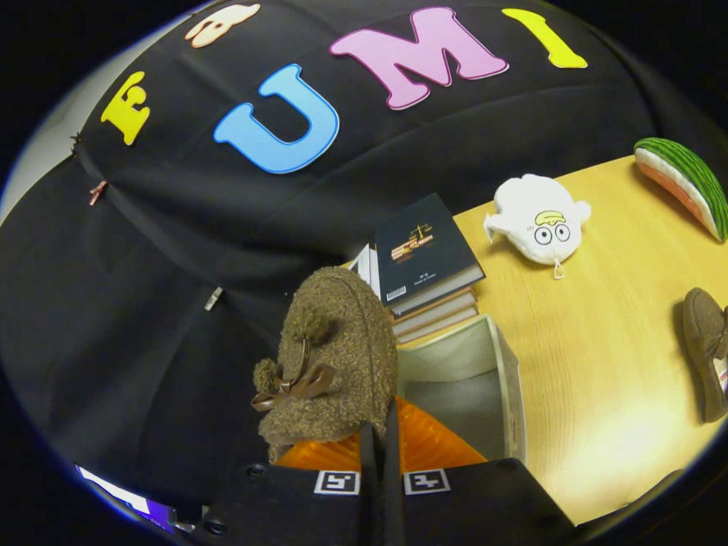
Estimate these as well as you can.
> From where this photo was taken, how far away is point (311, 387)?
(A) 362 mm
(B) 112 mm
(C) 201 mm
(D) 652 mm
(B)
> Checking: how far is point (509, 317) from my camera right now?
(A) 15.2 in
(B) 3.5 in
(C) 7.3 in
(A)
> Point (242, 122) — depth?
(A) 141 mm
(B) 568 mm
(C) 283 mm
(B)
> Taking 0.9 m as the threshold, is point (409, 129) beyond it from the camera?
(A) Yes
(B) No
(B)
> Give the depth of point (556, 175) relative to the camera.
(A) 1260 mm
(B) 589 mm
(B)
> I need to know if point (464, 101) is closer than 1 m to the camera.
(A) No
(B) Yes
(B)
